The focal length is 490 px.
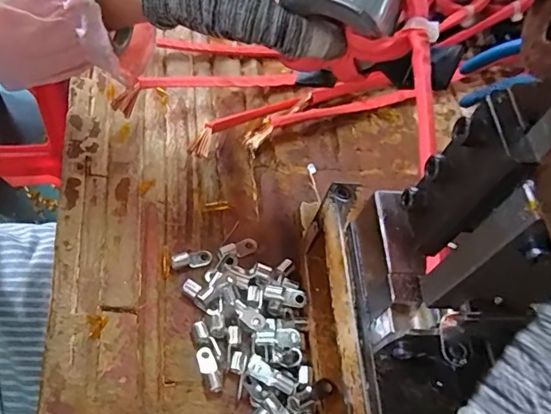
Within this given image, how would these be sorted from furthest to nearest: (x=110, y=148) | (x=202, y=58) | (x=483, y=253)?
1. (x=202, y=58)
2. (x=110, y=148)
3. (x=483, y=253)

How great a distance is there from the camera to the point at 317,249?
375 mm

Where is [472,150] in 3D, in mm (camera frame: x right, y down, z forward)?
(65, -18, 184)

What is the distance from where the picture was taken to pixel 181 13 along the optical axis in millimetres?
288

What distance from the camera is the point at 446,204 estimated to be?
7.90 inches

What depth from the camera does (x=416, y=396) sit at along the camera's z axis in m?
0.250

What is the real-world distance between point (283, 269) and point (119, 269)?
12.1 centimetres

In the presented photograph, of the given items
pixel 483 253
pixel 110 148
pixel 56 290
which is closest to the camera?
pixel 483 253

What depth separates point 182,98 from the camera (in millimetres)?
460

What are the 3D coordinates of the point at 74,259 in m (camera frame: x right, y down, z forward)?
(-0.149, 0.038, 0.346)

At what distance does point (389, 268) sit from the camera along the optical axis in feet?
0.827

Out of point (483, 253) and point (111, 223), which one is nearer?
point (483, 253)

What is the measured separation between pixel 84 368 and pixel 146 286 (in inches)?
2.87

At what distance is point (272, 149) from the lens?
0.452 metres

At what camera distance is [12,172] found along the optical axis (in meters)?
1.065

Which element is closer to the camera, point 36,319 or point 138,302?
point 138,302

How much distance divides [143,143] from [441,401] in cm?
30.1

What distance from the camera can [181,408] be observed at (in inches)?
12.05

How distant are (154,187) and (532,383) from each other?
337 mm

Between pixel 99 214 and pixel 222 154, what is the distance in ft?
0.398

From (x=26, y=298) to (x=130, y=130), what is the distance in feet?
0.592

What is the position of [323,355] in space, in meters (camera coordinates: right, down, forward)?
(0.031, 0.100, 0.334)

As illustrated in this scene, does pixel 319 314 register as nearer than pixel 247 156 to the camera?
Yes
